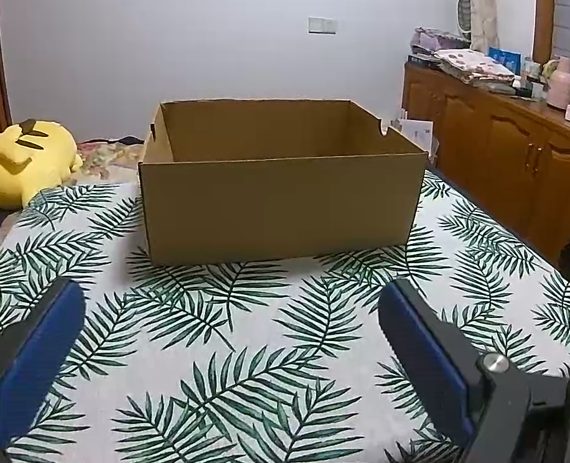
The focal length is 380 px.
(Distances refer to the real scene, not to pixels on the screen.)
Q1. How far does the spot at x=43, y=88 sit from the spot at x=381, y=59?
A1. From the spot at x=381, y=59 to the spot at x=43, y=88 it is 82.0 inches.

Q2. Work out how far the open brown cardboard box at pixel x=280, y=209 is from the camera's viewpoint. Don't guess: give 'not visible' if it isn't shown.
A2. From the viewpoint of this photo, the open brown cardboard box at pixel x=280, y=209 is 15.3 inches away.

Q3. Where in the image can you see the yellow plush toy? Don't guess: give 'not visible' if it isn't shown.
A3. x=25, y=165

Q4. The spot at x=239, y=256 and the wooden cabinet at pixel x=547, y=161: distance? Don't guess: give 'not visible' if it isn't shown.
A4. In the real scene, the spot at x=239, y=256 and the wooden cabinet at pixel x=547, y=161 are separated by 57.5 inches, point to point.

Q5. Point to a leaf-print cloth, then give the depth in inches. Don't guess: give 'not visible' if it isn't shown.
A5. x=236, y=353, 12.3 inches

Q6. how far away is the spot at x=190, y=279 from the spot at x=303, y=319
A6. The 3D distance between the spot at x=303, y=319 and the spot at x=190, y=279 comes to 4.9 inches.

